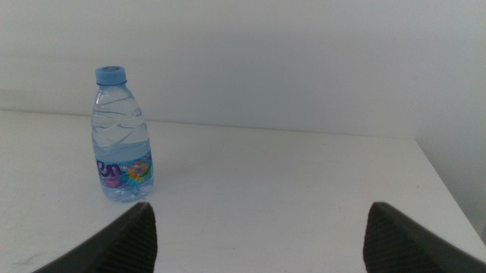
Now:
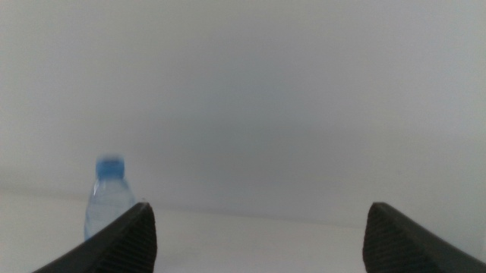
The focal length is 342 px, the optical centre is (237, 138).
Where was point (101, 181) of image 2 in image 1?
[103, 89]
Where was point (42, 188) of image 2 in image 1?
[49, 108]
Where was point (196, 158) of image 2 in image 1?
[202, 70]
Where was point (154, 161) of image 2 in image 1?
[159, 76]
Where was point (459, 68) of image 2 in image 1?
out of view
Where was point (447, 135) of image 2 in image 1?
[472, 34]
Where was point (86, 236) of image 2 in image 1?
[95, 146]
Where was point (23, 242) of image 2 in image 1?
[36, 157]
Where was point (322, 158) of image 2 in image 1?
[335, 65]
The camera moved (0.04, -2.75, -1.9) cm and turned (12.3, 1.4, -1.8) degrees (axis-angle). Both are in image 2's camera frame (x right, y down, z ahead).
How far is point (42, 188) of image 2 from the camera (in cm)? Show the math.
In image 1: (49, 108)
Lens distortion: small
Corrected for the turn = (49, 108) rotated by (-12.3, -1.4, 1.8) degrees = (37, 176)
Parallax in y = 176 - 188 = -12 px
Pixels from centre = 176 - 138 = 38 px
Depth = (focal length * move down - pixels from centre * move ahead) / parallax = (342 * (-2.75) - 38 * (-1.9)) / (-12) = (-940.5 - (-72.2)) / (-12) = -868.3 / (-12) = 72.4 cm
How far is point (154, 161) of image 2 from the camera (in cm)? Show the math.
In image 1: (159, 76)
Lens distortion: small
Corrected for the turn = (159, 76) rotated by (-12.3, -1.4, 1.8) degrees = (152, 147)
Parallax in y = 147 - 161 = -14 px
Pixels from centre = 147 - 138 = 9 px
Depth = (focal length * move down - pixels from centre * move ahead) / parallax = (342 * (-2.75) - 9 * (-1.9)) / (-14) = (-940.5 - (-17.1)) / (-14) = -923.4 / (-14) = 66.0 cm
